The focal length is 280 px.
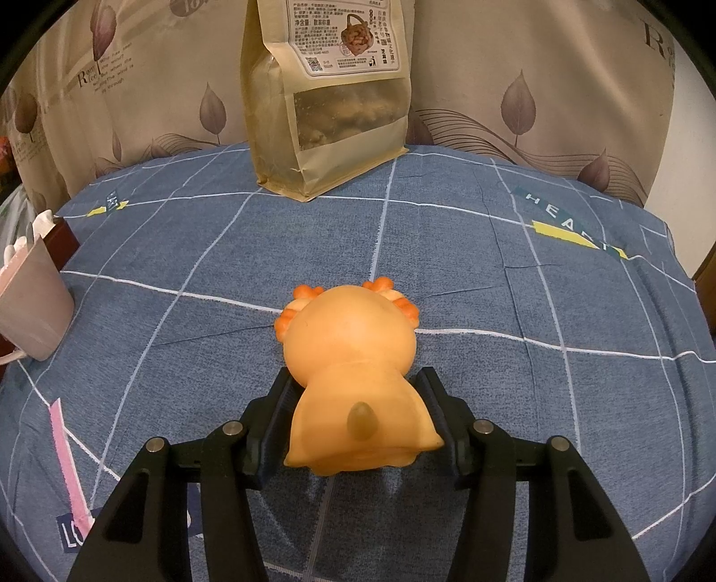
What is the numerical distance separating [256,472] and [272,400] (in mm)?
28

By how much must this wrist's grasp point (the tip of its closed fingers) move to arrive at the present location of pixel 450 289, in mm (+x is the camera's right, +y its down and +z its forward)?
(54, -45, 27)

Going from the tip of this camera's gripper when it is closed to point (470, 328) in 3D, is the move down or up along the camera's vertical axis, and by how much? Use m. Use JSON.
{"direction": "up", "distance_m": 0.023}

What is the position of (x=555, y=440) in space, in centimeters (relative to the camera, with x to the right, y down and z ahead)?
(6.2, 4.3, 6.2)

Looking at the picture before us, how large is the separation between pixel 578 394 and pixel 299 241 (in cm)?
20.1

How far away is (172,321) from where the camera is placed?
0.467 ft

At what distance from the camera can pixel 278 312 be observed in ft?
0.483

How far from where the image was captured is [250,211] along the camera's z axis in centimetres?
21.3

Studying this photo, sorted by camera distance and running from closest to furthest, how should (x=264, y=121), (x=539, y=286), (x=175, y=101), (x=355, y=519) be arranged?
(x=355, y=519)
(x=539, y=286)
(x=264, y=121)
(x=175, y=101)

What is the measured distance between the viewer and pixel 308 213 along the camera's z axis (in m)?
0.207

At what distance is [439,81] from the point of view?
24.5cm

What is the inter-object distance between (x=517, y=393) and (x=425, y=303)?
7.0cm

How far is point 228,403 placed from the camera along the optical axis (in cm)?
11.4

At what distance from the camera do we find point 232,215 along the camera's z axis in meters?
0.213

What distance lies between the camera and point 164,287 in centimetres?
16.1

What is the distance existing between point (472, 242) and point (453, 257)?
26 millimetres

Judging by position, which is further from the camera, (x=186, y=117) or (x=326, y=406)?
(x=186, y=117)

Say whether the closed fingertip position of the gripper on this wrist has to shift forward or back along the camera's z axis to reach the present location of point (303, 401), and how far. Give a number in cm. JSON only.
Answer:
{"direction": "back", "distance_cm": 4.6}

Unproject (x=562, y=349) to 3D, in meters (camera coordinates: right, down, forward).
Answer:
(0.121, 0.027, 0.127)

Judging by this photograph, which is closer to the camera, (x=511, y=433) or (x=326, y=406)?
(x=326, y=406)

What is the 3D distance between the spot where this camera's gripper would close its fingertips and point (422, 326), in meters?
0.042

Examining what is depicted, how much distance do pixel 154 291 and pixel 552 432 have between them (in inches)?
10.18

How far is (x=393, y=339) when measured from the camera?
94mm

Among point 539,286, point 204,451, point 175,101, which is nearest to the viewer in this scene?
point 204,451

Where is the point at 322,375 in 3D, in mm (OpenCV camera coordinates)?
(-11, 23, 87)

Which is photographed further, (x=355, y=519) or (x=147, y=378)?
(x=147, y=378)

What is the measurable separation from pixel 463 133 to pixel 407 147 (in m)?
0.083
